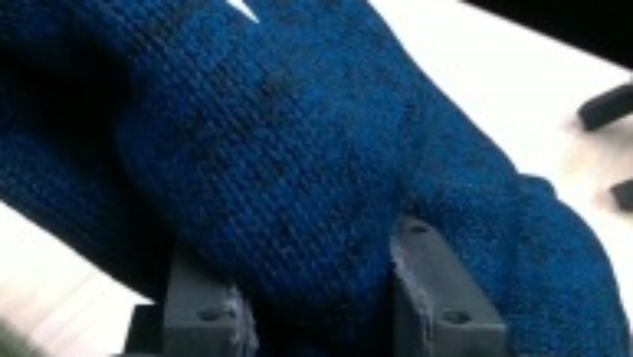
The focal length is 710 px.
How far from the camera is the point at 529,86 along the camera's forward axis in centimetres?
60.3

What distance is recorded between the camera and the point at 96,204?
100 mm

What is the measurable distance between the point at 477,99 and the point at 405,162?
48.9cm

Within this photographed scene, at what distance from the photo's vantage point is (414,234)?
0.104 meters

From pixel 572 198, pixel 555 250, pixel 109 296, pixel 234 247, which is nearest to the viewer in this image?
pixel 234 247

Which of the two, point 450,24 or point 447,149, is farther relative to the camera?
point 450,24

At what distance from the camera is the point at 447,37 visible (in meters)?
0.640

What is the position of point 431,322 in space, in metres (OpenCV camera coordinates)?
(0.012, 0.016, 0.079)

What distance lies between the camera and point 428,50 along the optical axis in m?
0.621

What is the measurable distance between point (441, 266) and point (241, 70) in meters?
0.035

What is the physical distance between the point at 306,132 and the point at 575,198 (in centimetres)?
46.2

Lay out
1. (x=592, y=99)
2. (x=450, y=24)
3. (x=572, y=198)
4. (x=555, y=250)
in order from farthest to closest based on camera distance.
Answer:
1. (x=450, y=24)
2. (x=592, y=99)
3. (x=572, y=198)
4. (x=555, y=250)

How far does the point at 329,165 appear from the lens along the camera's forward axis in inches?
3.53

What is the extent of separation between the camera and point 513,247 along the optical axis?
0.437ft

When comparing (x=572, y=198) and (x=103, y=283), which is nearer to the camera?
(x=103, y=283)

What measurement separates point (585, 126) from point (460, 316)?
0.521 meters

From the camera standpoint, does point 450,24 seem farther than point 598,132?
Yes

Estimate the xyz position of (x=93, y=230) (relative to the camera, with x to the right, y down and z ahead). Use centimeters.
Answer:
(-3.3, 0.8, 10.1)

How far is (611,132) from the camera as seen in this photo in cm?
57.6

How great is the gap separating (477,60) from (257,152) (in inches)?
22.08

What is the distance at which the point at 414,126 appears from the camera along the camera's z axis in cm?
12.2

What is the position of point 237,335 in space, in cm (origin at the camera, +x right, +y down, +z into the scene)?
(-0.9, 1.8, 7.9)

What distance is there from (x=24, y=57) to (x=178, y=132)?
23 millimetres
